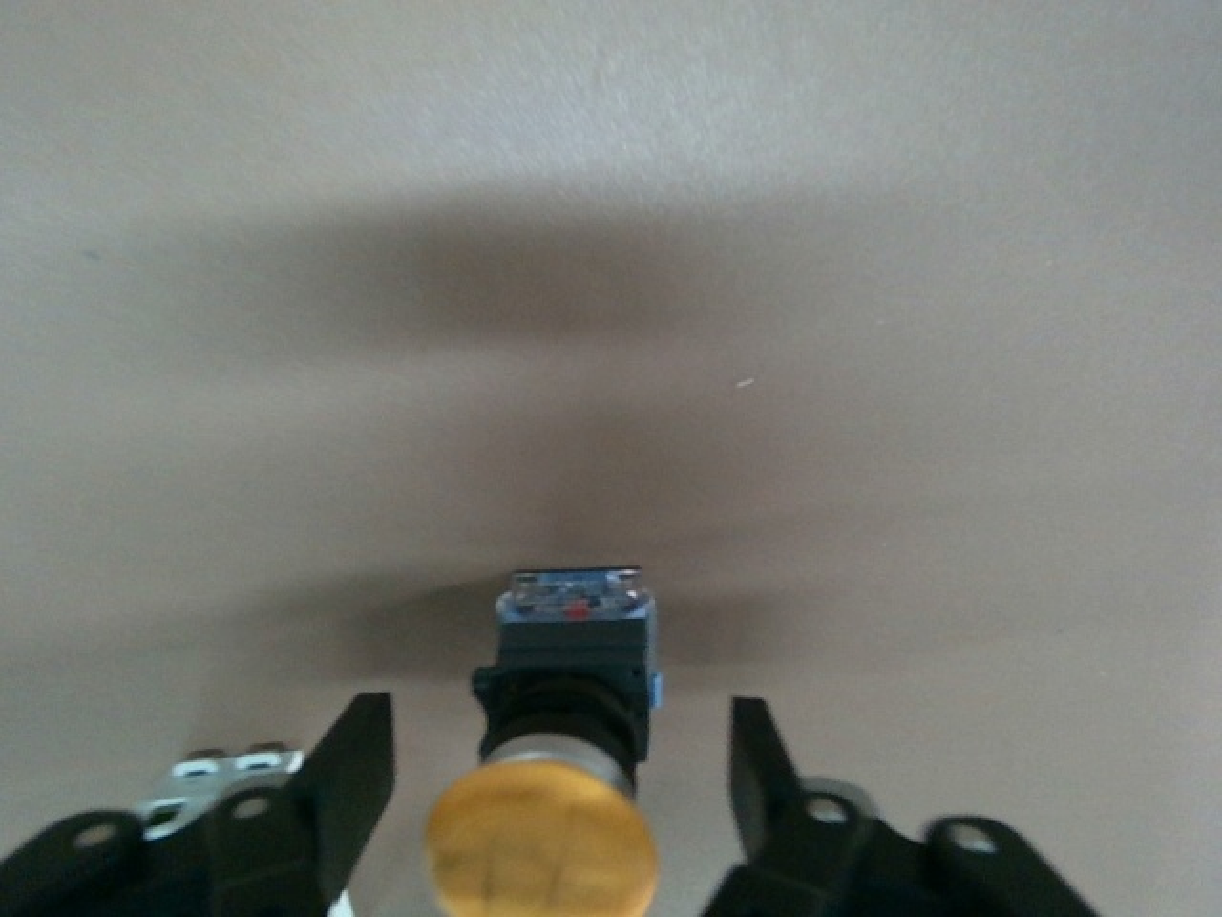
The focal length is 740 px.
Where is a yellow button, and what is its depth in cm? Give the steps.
Pixel: (527, 839)
Edge pixels: (426, 838), (650, 838)
Size in pixels = 650 − 426 = 224 px
Physical size ≈ 3.6 cm
Depth = focal length × physical size ÷ size in pixels = 740 × 3.6 ÷ 224 = 11.9 cm
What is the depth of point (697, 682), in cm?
19.9
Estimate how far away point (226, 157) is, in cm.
15.4
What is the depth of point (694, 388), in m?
0.17
